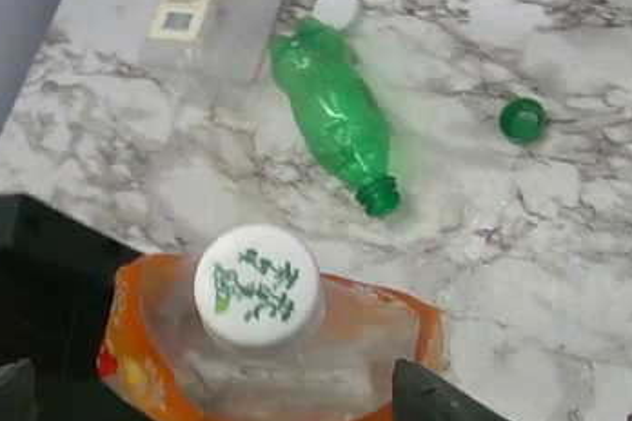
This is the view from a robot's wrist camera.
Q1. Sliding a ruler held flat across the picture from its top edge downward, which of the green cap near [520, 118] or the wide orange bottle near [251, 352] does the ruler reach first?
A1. the green cap

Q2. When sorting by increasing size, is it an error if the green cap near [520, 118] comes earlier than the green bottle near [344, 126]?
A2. no

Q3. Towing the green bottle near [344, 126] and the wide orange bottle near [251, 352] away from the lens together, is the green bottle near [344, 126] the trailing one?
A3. no

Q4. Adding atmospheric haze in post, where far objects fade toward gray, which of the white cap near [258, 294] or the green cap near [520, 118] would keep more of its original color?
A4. the white cap

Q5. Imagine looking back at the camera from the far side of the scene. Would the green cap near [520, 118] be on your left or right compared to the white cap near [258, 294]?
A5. left

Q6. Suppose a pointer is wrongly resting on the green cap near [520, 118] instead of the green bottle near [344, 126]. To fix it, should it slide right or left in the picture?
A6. left

